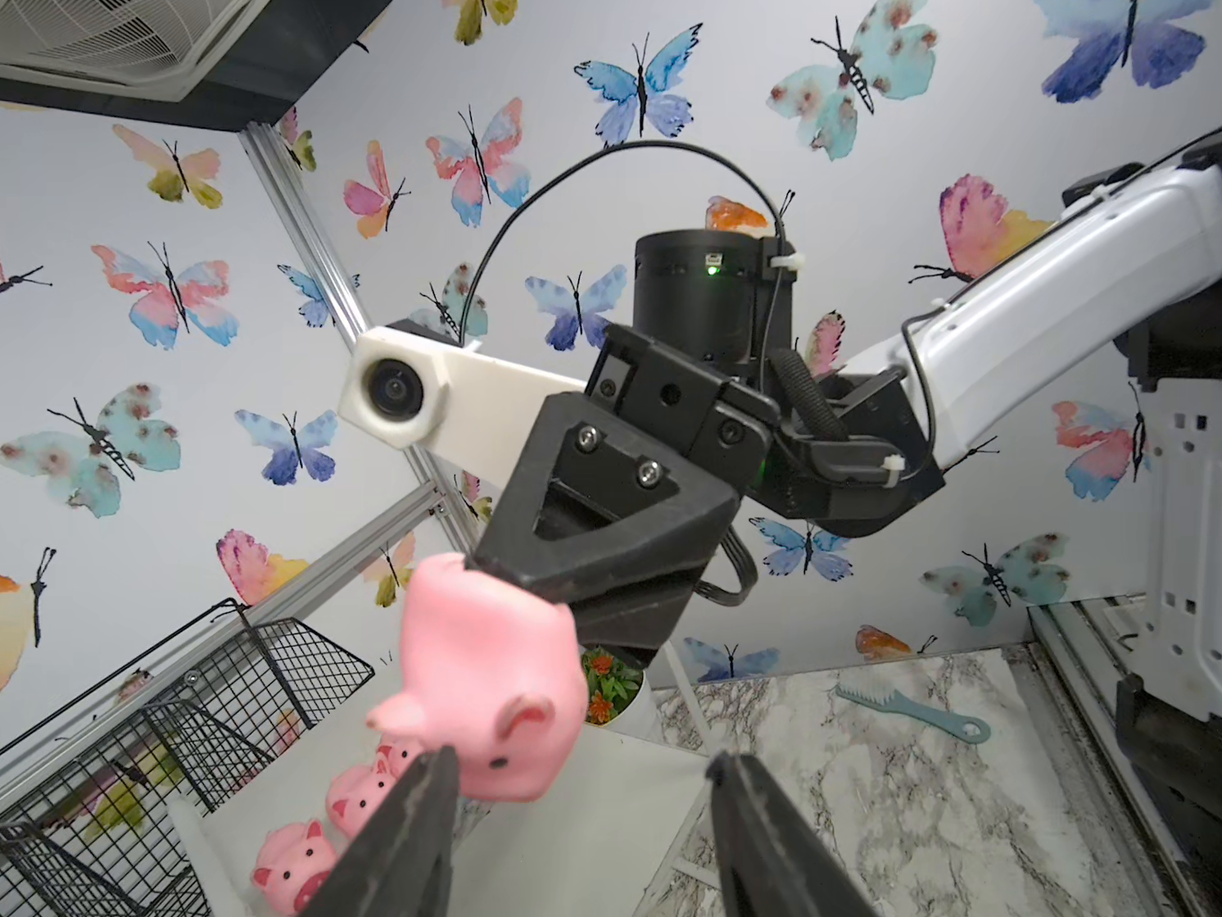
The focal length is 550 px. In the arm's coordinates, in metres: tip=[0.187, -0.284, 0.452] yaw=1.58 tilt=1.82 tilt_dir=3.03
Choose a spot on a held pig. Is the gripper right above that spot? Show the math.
Held pig: at (490, 694)
Spot straight below the gripper: (579, 773)
Offset right in the picture ≈ -0.007 m
Offset up in the picture ≈ -0.002 m
Picture right, in the arm's axes = (cos(yaw), sin(yaw)) = (cos(1.58), sin(1.58)) = (-0.009, 1.000)
Picture up, in the arm's axes = (-sin(yaw), cos(yaw)) = (-1.000, -0.009)
Move = offset right × picture right + offset up × picture up = -0.007 × (-0.009, 1.000) + (-0.002) × (-1.000, -0.009) = (0.002, -0.007) m
Target = tip + move = (0.187, -0.284) + (0.002, -0.007) = (0.189, -0.291) m
Length of the move = √(0.002² + (-0.007)²) = 0.007 m
Lined up (within 0.02 m)? 0.007 < 0.02, so yes
